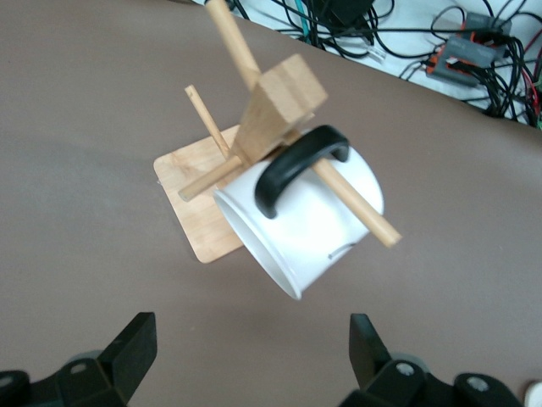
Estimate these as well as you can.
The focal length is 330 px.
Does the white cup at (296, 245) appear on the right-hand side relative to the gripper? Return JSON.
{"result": true}

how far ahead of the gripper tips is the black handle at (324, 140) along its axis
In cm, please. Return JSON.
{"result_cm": 1.5}

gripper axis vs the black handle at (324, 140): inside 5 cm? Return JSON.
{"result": false}

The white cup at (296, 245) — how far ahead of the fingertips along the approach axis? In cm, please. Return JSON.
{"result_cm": 3.4}

